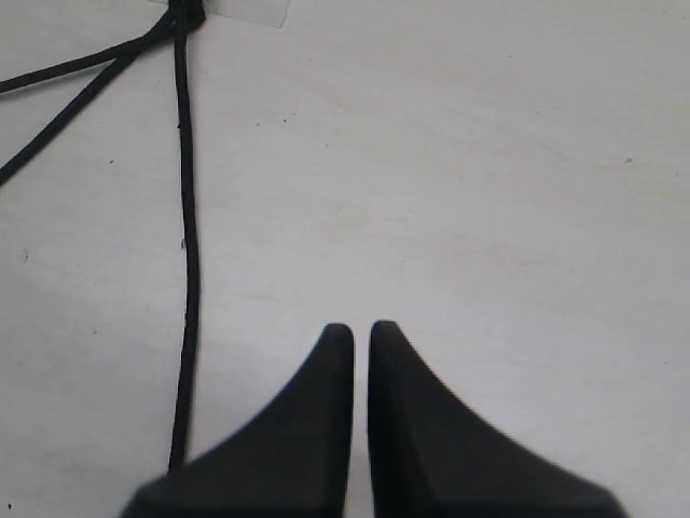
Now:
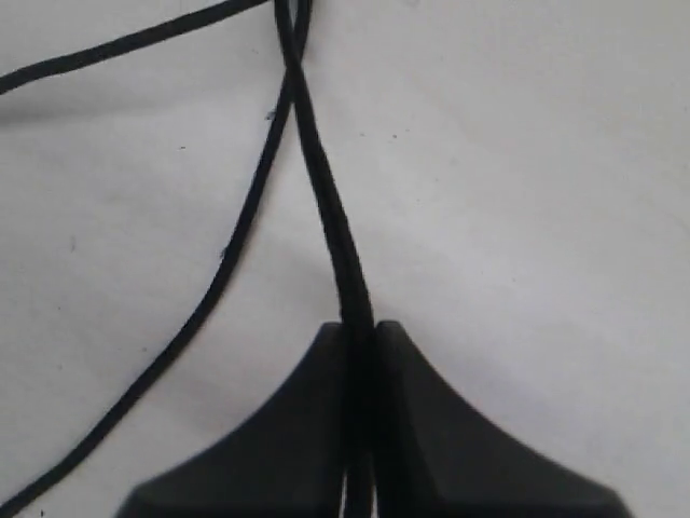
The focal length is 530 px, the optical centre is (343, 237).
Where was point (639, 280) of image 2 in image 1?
[515, 191]
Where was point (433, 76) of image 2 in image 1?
[314, 75]
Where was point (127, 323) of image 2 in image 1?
[83, 309]
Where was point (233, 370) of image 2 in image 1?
[181, 332]
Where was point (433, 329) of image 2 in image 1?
[352, 264]
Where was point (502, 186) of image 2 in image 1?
[386, 142]
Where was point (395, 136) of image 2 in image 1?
[291, 122]
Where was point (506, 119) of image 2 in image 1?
[377, 94]
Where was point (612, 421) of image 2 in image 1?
[524, 310]
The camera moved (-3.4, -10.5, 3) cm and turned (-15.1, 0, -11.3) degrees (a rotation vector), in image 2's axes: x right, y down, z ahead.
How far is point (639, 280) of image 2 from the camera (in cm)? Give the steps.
In image 1: (515, 191)
Lens distortion: small
With the camera's turn undone = (515, 191) rotated by (15.1, 0, 11.3) degrees = (544, 82)
Disparity in y = 82 − 280 = -198 px
Pixels from centre = 82 − 237 = -155 px
Depth = (focal length × move down − pixels from centre × move ahead) ÷ disparity = (530 × (-10.5) − (-155) × 3) ÷ (-198) = (-5565 − (-465)) ÷ (-198) = -5100 ÷ (-198) = 25.8 cm
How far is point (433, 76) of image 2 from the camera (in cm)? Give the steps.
In image 1: (314, 75)
Lens distortion: small
With the camera's turn undone = (314, 75) rotated by (15.1, 0, 11.3) degrees = (362, -98)
Disparity in y = -98 − 76 = -174 px
Pixels from centre = -98 − 237 = -335 px
Depth = (focal length × move down − pixels from centre × move ahead) ÷ disparity = (530 × (-10.5) − (-335) × 3) ÷ (-174) = (-5565 − (-1005)) ÷ (-174) = -4560 ÷ (-174) = 26.2 cm
